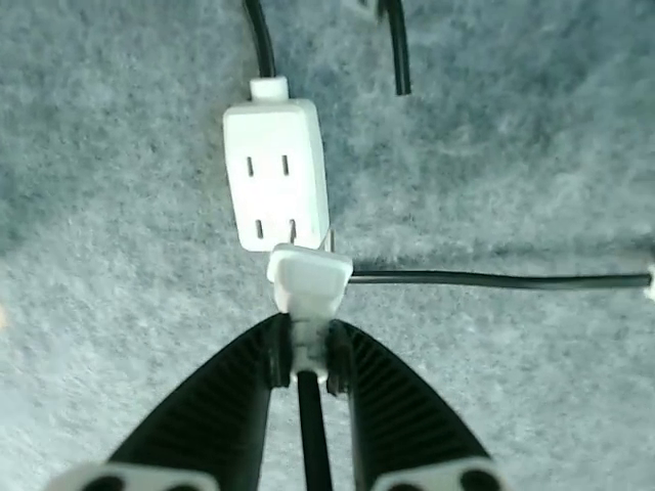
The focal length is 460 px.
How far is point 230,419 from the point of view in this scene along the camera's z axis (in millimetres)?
91

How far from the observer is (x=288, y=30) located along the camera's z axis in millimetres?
147

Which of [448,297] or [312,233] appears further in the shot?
[448,297]

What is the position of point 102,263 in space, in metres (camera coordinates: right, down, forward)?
(-0.100, 0.007, 0.196)

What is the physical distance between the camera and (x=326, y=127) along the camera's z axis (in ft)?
0.519

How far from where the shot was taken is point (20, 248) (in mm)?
198

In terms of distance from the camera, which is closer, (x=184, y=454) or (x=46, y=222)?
(x=184, y=454)

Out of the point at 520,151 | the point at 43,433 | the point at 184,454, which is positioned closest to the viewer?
the point at 184,454

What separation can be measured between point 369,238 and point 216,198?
60mm

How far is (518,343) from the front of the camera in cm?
18.5

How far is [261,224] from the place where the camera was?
156mm

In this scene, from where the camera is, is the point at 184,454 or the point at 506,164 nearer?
the point at 184,454

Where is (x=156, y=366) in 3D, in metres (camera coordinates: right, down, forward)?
(-0.086, 0.057, 0.218)

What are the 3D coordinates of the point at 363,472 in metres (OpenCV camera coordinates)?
(0.004, 0.040, 0.081)

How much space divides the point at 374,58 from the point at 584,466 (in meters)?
0.198

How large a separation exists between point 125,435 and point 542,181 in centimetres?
23.5

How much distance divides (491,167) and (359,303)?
0.072m

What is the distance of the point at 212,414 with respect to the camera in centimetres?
9.0

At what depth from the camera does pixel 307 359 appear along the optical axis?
4.74 inches

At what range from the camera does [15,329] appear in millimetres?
218

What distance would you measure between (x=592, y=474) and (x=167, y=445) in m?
0.206

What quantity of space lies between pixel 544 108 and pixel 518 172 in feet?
0.070

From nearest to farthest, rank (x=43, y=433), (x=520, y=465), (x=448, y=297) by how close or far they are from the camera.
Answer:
(x=448, y=297) → (x=520, y=465) → (x=43, y=433)
